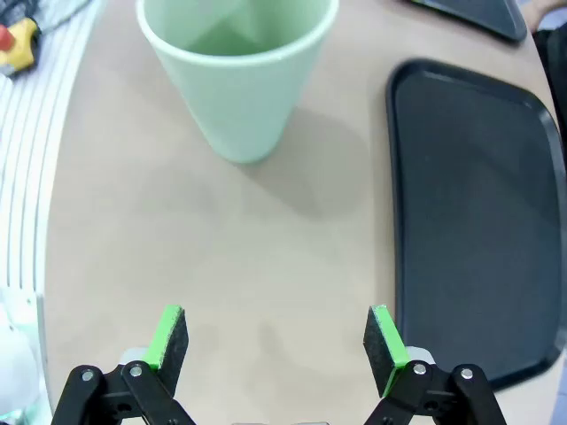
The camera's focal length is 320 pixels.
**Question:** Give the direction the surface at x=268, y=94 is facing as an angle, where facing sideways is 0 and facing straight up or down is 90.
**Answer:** 5 deg.

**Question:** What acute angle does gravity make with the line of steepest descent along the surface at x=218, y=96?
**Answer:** 5 deg.

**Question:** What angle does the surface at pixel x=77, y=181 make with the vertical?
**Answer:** 90 deg.

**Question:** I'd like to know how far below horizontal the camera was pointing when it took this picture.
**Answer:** 81 deg.

